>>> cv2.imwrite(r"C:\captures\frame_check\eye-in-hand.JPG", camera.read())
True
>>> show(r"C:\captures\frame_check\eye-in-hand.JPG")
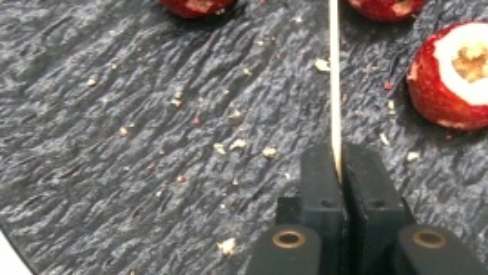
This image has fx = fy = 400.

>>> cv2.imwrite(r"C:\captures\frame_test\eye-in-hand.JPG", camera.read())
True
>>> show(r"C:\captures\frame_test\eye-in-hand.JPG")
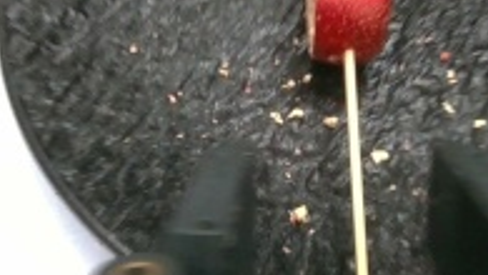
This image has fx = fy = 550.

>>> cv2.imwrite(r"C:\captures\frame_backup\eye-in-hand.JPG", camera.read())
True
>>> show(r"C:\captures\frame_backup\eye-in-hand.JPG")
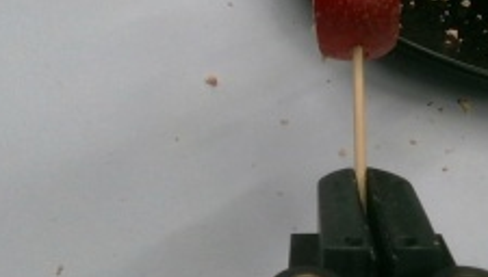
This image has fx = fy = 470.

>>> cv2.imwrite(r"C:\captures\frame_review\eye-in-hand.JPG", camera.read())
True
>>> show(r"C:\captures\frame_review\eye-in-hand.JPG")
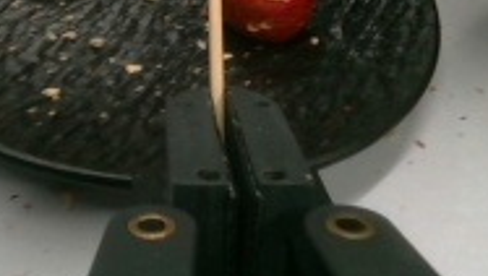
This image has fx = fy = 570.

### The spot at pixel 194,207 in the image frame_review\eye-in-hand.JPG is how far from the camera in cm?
7.9

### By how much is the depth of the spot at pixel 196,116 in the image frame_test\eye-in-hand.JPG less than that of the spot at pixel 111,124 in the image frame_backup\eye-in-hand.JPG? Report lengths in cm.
2.3

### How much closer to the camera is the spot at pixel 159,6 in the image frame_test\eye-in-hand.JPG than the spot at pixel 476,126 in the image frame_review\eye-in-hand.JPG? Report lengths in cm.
4.9

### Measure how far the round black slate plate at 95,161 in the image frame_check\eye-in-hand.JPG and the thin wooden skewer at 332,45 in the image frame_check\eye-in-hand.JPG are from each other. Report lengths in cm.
7.9

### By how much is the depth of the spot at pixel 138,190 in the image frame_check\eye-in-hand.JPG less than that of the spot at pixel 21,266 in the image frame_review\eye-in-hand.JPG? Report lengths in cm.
2.3

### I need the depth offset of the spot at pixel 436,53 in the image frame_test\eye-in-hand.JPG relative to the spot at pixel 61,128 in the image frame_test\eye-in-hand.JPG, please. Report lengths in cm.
2.9

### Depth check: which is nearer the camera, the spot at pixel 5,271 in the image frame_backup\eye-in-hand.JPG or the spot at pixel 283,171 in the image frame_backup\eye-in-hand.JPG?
spot at pixel 5,271 in the image frame_backup\eye-in-hand.JPG

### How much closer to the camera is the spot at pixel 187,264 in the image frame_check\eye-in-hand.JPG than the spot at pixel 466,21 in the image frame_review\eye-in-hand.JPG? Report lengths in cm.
14.5

